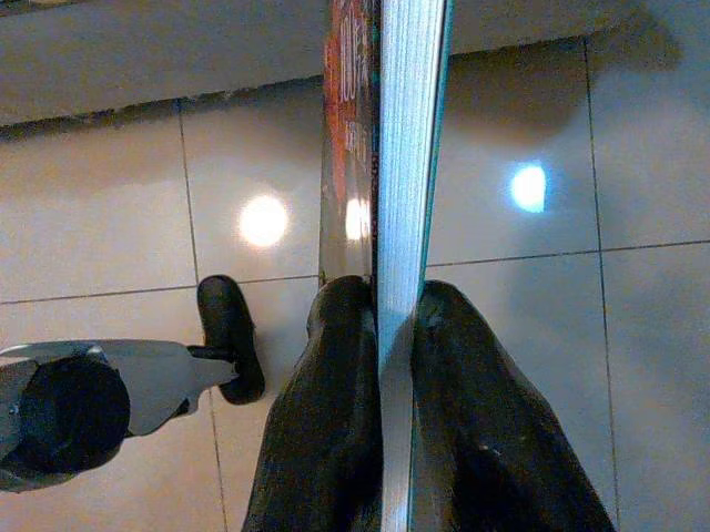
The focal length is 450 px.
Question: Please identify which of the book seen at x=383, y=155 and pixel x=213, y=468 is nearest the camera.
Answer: The book seen at x=383, y=155

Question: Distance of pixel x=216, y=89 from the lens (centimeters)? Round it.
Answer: Roughly 57 cm

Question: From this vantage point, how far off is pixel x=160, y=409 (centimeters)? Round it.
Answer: Roughly 42 cm

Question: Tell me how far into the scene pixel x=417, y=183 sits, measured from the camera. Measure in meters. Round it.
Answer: Roughly 0.08 m

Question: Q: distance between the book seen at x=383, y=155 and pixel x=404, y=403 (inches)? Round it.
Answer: Roughly 2 in

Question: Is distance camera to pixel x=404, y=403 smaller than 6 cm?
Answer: No

